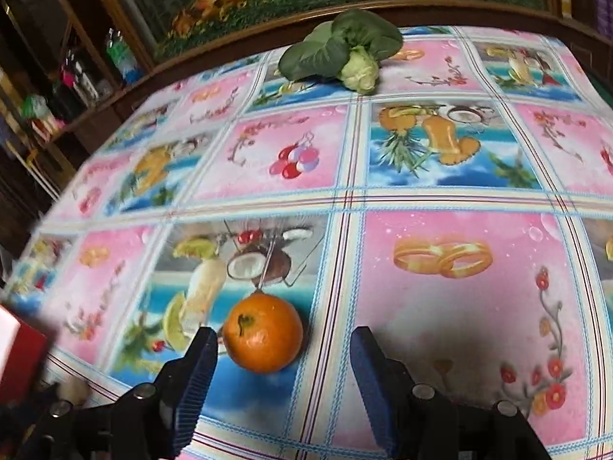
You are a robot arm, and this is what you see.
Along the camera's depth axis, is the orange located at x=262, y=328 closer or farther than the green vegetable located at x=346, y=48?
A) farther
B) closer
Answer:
B
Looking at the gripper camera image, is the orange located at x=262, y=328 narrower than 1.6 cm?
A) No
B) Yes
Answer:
A
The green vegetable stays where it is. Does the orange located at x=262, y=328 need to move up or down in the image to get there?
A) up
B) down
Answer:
A
